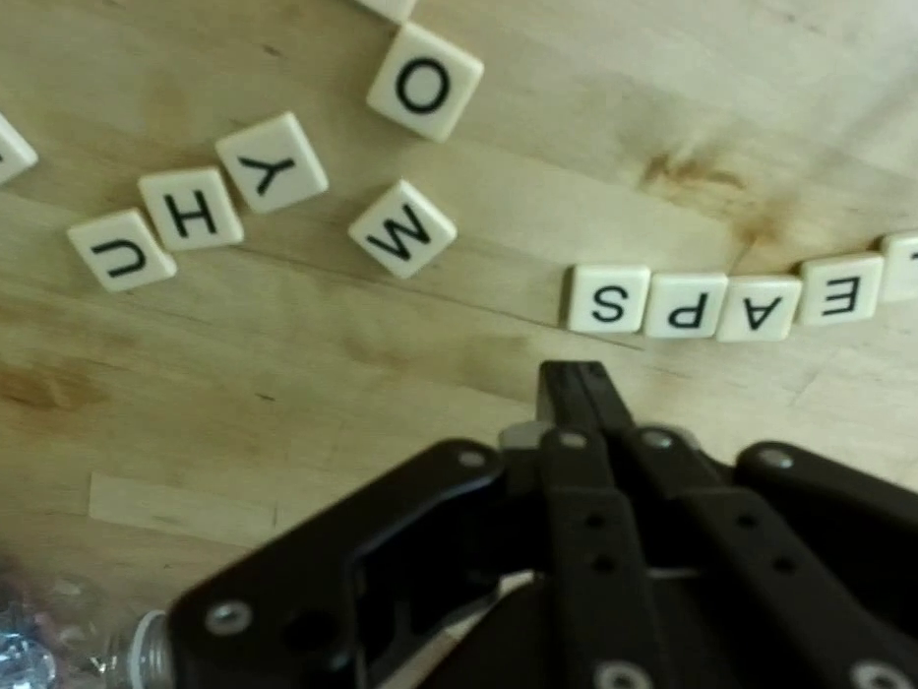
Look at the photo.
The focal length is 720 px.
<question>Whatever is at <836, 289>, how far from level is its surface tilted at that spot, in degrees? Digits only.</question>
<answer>1</answer>
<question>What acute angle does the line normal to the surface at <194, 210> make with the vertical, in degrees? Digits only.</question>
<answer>1</answer>
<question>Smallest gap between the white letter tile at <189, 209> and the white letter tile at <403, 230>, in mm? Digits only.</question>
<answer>25</answer>
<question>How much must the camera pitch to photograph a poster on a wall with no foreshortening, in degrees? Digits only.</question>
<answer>51</answer>
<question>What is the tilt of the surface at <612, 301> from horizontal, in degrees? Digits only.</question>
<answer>4</answer>
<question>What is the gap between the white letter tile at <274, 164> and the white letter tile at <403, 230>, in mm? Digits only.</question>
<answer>11</answer>
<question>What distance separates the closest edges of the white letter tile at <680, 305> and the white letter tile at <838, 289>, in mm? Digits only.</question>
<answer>18</answer>
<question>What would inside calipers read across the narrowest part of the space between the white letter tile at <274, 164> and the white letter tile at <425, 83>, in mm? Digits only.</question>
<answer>16</answer>
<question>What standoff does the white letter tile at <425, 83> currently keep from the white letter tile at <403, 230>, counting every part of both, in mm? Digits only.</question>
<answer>13</answer>
